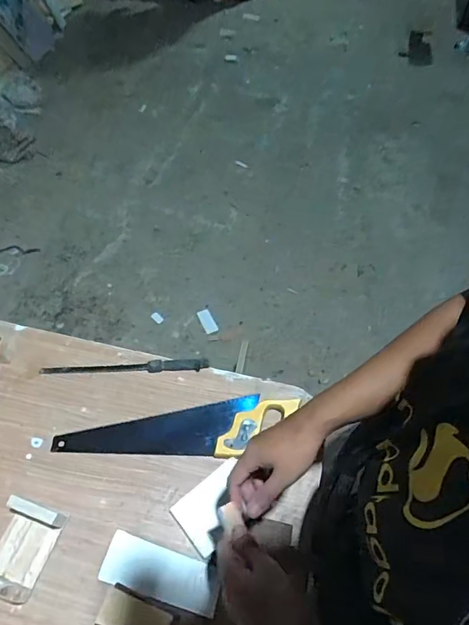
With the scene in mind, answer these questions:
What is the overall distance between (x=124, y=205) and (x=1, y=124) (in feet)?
2.347

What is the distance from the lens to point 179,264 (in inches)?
74.68

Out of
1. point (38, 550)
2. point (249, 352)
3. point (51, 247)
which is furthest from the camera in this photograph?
point (51, 247)

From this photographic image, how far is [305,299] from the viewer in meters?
1.838

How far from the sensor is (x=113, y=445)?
0.742m

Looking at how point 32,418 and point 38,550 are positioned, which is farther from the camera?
point 32,418

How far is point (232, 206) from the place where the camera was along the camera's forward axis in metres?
2.140

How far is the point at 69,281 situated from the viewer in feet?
6.043

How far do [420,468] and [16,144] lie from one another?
2359mm

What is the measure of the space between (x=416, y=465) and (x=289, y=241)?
1.735m

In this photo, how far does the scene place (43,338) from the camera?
838 mm

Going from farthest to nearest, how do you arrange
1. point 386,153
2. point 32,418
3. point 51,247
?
point 386,153 → point 51,247 → point 32,418

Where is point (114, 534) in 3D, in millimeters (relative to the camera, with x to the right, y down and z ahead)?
(-177, 329, 660)

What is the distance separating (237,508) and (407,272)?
5.530ft

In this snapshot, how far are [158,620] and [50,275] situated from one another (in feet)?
5.018

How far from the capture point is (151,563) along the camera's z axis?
2.114 feet

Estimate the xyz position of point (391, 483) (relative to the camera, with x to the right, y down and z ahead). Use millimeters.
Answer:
(138, 150, 392)

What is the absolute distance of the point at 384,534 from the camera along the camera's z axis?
371 mm

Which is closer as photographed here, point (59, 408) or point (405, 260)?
point (59, 408)

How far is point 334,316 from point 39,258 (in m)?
1.249

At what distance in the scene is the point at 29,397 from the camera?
0.780m

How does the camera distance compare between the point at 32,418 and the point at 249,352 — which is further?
the point at 249,352

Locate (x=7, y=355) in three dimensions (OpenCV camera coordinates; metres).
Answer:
(-0.415, 0.079, 0.815)
